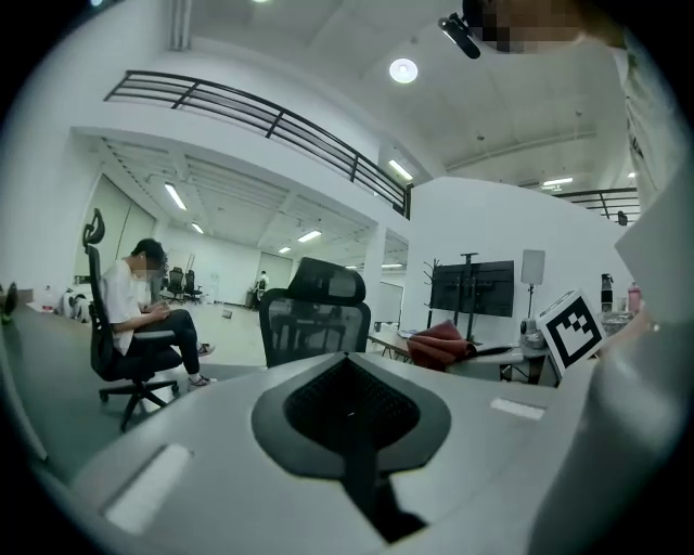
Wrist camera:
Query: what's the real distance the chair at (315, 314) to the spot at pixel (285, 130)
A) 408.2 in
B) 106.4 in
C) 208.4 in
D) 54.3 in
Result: B
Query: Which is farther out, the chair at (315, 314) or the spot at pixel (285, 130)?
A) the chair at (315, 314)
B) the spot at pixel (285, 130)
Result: B
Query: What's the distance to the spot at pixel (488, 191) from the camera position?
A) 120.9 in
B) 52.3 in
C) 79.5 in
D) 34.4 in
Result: C
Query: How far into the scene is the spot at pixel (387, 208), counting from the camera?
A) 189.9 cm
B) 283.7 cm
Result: B
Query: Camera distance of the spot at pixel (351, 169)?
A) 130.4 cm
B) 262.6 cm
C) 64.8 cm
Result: B
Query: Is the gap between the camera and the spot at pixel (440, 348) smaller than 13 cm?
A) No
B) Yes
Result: A
